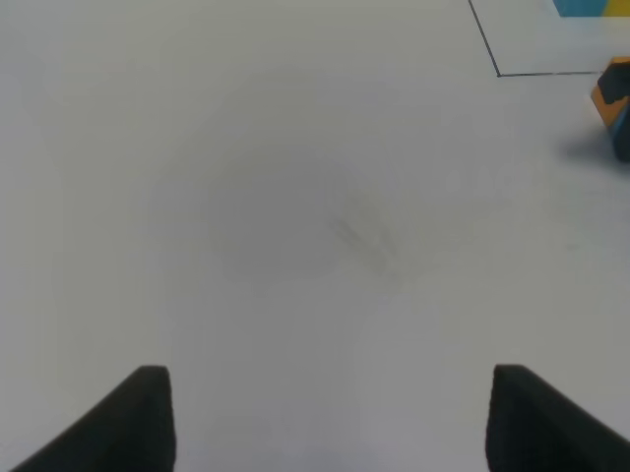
[request] For this image, determine the depth of the spot at x=437, y=325. Report lengths in inches. Round it.
[reply] 15 in.
[request] Need depth of the spot at x=420, y=138 from the camera. Report lengths in inches. Round it.
[reply] 19 in.
[request] How far does the camera sit from the spot at x=516, y=268 in inches? Round it.
[reply] 16 in.
[request] Depth to the spot at x=151, y=96, please. Report lengths in inches. Round it.
[reply] 20 in.
